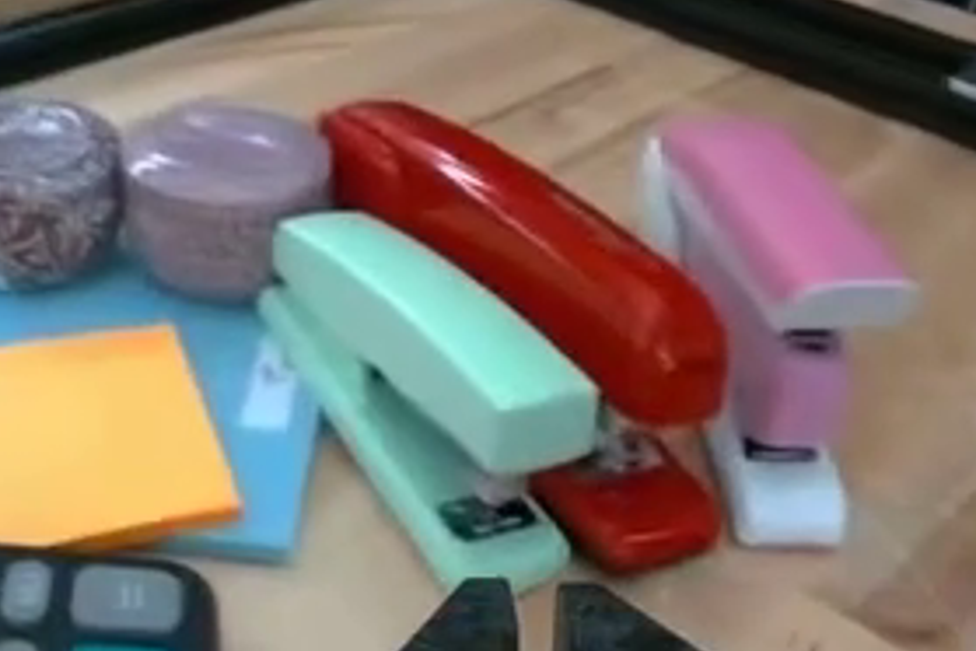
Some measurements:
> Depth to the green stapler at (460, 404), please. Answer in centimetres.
25.0 centimetres
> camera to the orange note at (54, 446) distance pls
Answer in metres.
0.274 metres
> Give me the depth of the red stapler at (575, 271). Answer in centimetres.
27.1 centimetres
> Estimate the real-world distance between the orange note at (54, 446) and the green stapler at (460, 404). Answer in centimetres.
10.0 centimetres
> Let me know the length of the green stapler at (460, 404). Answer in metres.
0.111 metres
